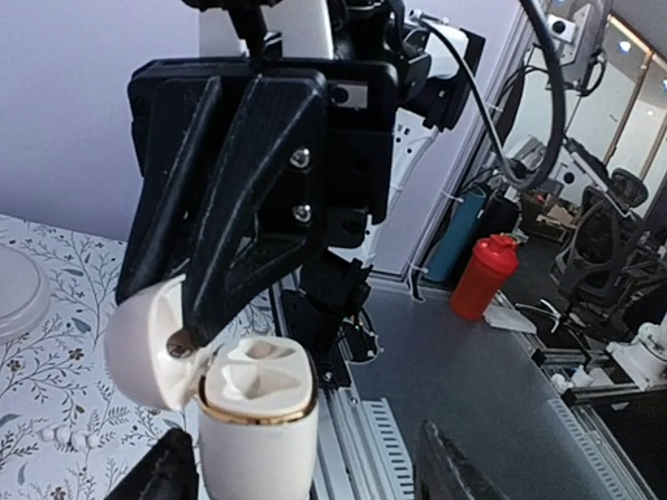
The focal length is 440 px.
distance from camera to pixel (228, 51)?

0.15 metres.

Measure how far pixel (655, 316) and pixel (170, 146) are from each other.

3.15 metres.

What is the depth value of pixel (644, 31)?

3.25 metres.

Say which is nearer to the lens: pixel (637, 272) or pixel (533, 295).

Pixel (637, 272).

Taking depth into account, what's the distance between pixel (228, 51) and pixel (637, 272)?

3.06 metres.

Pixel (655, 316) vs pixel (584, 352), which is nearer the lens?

Pixel (584, 352).

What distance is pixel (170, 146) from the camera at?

0.12 metres.

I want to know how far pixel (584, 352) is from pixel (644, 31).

4.19 metres.

